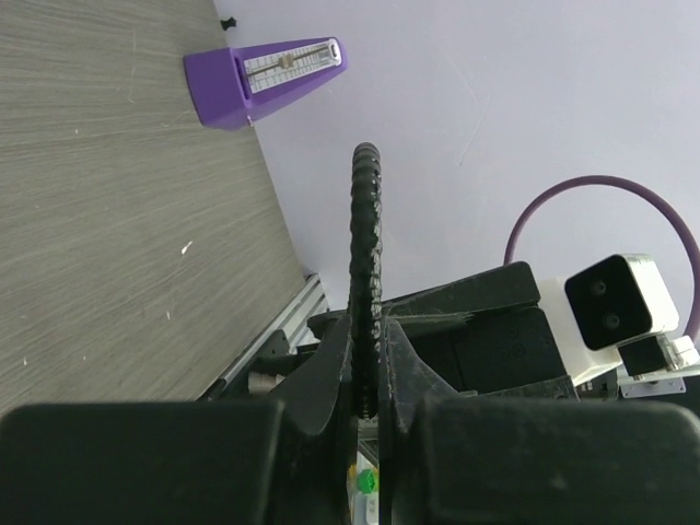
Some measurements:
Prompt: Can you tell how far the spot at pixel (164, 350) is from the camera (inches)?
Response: Depth: 19.1 inches.

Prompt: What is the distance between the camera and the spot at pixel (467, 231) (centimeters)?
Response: Looks like 81.0 centimeters.

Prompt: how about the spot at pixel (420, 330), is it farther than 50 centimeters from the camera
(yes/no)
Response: No

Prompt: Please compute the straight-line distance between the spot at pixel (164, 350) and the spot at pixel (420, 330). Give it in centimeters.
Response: Close to 34.6 centimeters.

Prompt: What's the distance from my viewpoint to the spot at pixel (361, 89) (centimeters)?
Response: Its depth is about 77.4 centimeters.

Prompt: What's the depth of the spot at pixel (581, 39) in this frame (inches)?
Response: 27.0 inches from the camera.

